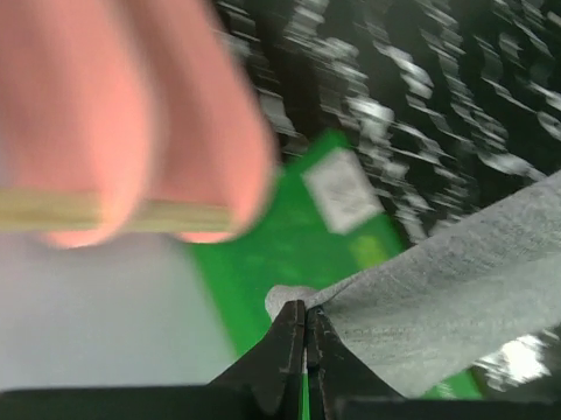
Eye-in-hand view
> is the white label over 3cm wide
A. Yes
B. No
A
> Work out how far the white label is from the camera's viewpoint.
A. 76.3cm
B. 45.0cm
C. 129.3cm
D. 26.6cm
B
